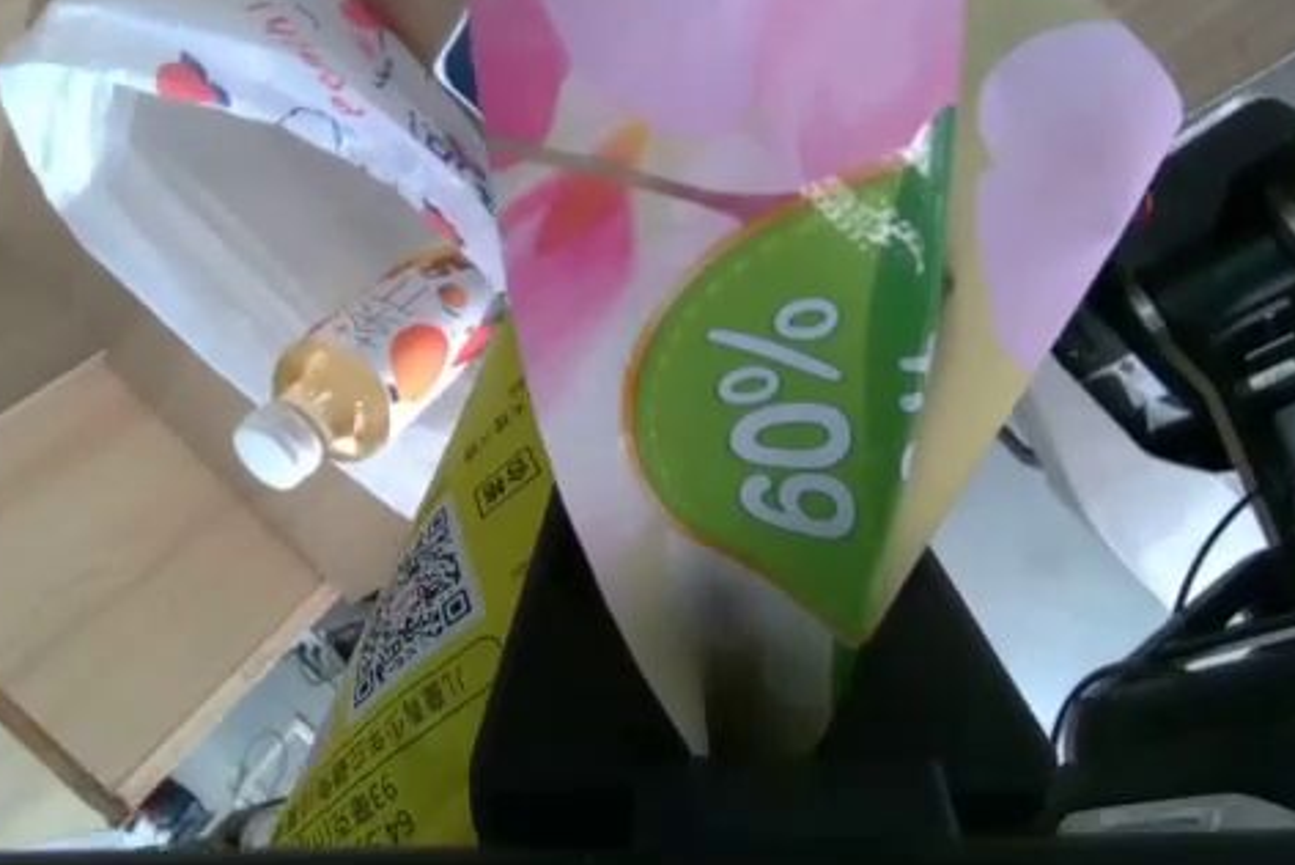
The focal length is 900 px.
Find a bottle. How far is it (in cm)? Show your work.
Pixel: (363, 372)
Opposite edges: (324, 320), (404, 424)
Span in pixels = √((404 − 324)² + (424 − 320)²) = 131 px
Actual span ≈ 6.5 cm
Depth = focal length × actual span ÷ span in pixels = 900 × 6.5 ÷ 131 = 44.7 cm
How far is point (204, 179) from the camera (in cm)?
52.0
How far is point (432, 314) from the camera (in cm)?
46.8
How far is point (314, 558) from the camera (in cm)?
88.2
